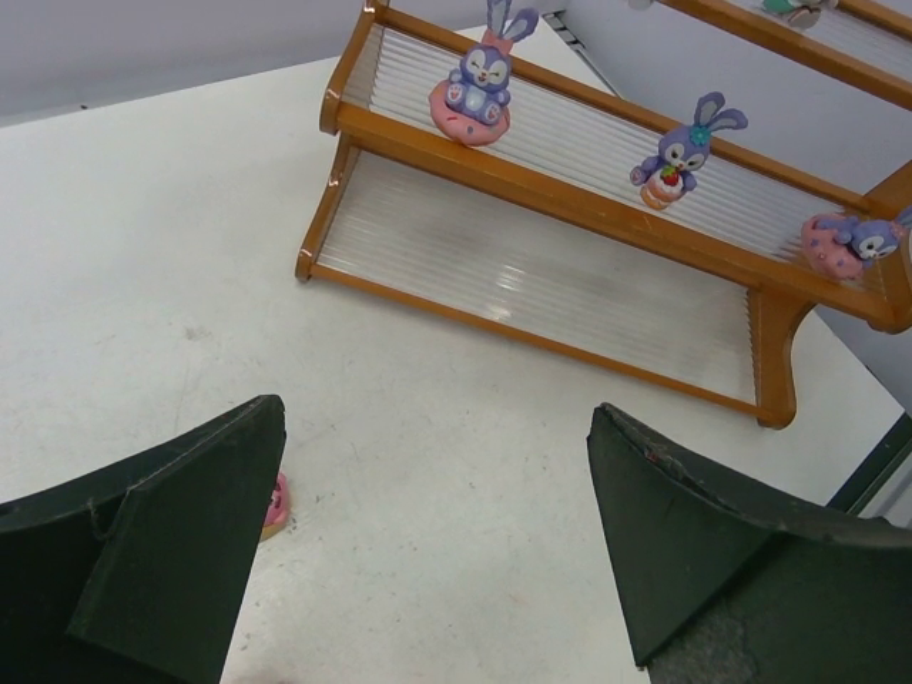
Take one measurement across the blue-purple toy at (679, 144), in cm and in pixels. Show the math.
Physical span ≈ 3.5 cm
Edge pixels: (667, 133), (701, 165)
Span in the image = sqrt((701 - 667)^2 + (165 - 133)^2) = 47 px
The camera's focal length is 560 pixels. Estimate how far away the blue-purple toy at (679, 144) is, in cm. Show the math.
Distance from the camera = focal length * physical span / span in the image = 560 * 3.5 / 47 = 41.7 cm
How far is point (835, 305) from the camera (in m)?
0.448
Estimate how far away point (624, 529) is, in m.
0.117
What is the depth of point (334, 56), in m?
0.674
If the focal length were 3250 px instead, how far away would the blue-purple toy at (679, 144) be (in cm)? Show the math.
Distance from the camera = focal length * physical span / span in the image = 3250 * 3.5 / 47 = 242.0 cm
